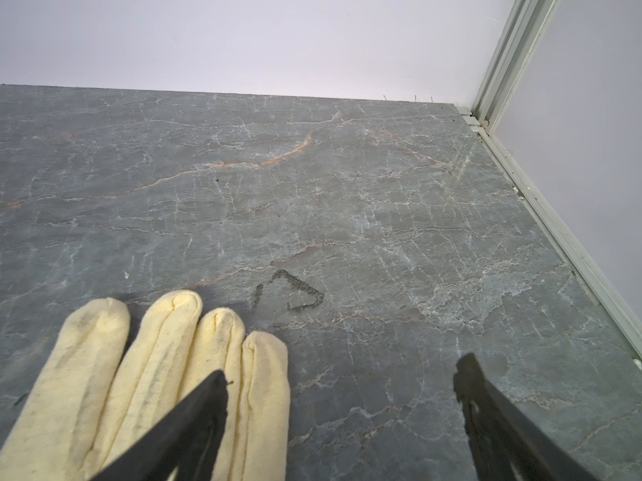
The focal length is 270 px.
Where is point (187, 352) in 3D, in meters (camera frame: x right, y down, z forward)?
(-0.072, 0.057, 0.157)

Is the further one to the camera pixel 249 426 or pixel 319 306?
pixel 319 306

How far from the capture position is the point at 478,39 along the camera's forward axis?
0.35 metres

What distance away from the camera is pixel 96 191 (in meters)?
0.26

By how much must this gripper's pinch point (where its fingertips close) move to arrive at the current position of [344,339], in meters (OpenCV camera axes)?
(0.008, 0.012, 0.079)

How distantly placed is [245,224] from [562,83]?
377 mm

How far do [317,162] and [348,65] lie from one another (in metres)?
0.18

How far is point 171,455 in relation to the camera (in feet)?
0.23

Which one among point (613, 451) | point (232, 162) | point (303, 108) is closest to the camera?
point (613, 451)

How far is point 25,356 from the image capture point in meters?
0.17

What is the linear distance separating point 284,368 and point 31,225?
234 millimetres

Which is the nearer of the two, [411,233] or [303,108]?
[411,233]

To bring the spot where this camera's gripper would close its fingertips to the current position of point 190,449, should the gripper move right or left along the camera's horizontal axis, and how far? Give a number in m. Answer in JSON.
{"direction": "left", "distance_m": 0.045}

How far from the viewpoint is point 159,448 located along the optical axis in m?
0.07

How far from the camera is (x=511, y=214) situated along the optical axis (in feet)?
0.81

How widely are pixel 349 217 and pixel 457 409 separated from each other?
151 millimetres

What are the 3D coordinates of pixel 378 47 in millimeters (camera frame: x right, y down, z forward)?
(80, -247, 354)

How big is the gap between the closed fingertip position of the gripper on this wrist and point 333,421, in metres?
0.07

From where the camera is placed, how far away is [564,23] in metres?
0.28

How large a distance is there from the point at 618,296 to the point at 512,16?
13.55 inches

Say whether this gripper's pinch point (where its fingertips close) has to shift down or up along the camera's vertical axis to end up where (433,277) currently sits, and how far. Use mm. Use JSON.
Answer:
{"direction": "up", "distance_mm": 20}

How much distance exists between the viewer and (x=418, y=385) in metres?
0.16

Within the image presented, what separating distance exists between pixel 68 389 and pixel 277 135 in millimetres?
263

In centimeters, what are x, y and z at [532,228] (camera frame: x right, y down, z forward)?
(19.9, -1.1, 23.7)

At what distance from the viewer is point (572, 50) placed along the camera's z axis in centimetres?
27.1

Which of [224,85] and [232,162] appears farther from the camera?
[224,85]

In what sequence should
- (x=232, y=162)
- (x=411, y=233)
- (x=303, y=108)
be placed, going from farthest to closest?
(x=303, y=108) > (x=232, y=162) > (x=411, y=233)
